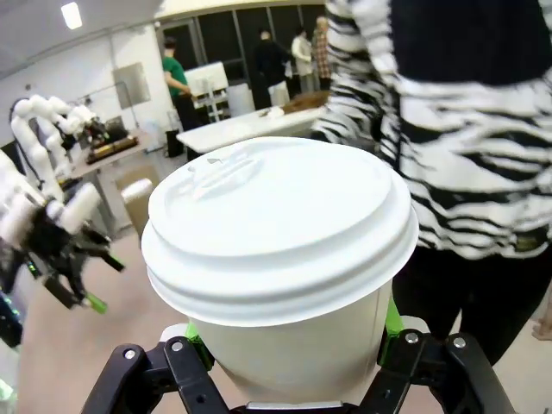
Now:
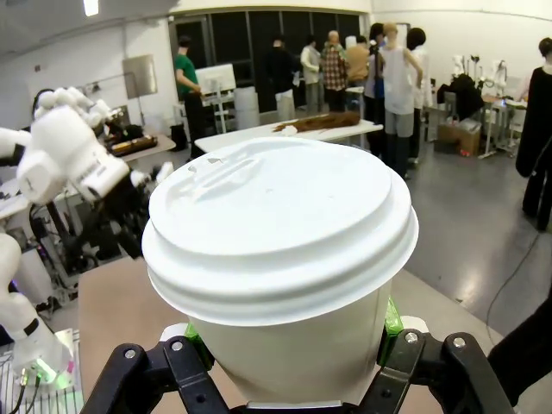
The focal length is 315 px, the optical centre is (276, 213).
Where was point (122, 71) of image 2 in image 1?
[113, 81]
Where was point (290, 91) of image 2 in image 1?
[283, 83]
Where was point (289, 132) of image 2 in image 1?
[275, 114]
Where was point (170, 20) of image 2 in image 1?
[156, 25]
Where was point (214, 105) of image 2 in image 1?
[207, 106]
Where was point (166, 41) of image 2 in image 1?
[154, 47]
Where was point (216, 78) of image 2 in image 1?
[207, 79]
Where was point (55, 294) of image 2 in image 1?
hidden
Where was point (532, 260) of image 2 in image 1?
out of view
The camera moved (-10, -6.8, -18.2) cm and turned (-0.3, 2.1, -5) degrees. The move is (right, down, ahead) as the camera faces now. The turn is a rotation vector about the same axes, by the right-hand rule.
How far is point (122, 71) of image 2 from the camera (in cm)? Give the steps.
Match in image 1: (113, 81)
Lens distortion: too large to triangulate
Depth by eye ≈ 517.9 cm
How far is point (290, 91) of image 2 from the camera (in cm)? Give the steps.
Match in image 1: (283, 83)
Lens distortion: too large to triangulate
Depth by eye ≈ 436.1 cm
